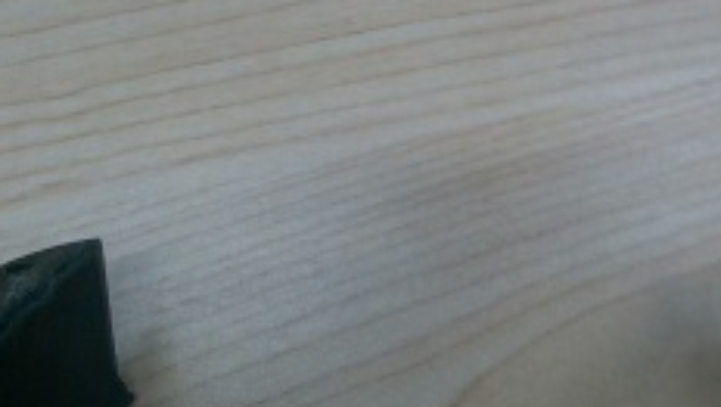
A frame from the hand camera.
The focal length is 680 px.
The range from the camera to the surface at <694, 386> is 96 mm.
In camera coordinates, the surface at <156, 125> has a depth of 120 mm.
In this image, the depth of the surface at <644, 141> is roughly 116 mm.
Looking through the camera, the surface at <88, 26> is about 131 mm away.
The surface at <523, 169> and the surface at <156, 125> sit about 64 mm from each other.
